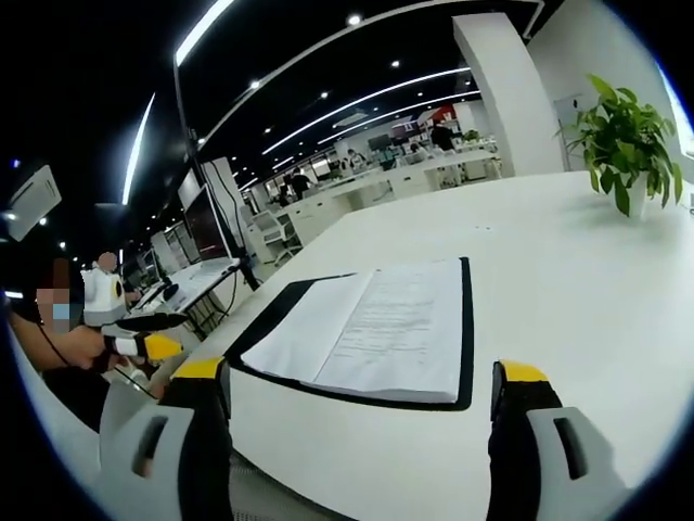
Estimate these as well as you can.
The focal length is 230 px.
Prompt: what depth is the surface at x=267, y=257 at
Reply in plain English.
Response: It's roughly 3469mm from the lens.

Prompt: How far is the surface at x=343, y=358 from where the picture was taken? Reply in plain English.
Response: 305mm.

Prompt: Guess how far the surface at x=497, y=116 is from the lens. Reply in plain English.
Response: About 1876mm from the camera.

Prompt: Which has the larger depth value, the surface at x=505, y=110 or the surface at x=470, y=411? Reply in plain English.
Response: The surface at x=505, y=110, by depth.

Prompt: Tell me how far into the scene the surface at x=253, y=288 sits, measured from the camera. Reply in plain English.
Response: Somewhere near 811mm.

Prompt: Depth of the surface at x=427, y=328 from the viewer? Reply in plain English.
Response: That's 298mm.

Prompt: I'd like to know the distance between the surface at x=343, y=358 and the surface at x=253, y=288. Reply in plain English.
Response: Around 631mm.

